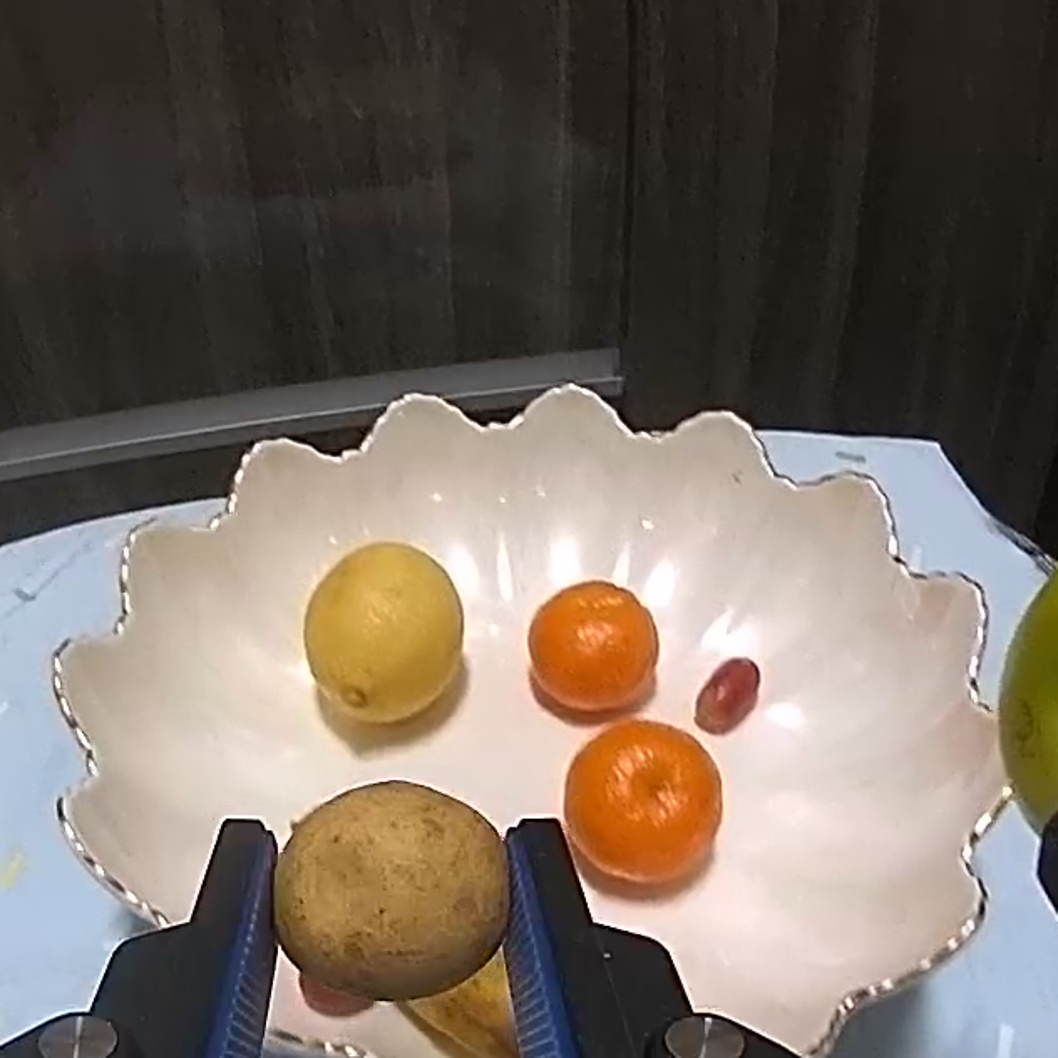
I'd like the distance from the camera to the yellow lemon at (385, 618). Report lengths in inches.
12.7
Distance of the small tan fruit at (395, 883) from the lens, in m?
0.105
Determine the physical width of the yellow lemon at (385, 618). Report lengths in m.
0.051
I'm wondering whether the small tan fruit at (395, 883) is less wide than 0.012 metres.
No.
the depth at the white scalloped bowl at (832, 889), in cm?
27.5
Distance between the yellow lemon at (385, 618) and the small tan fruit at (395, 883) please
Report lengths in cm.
22.0
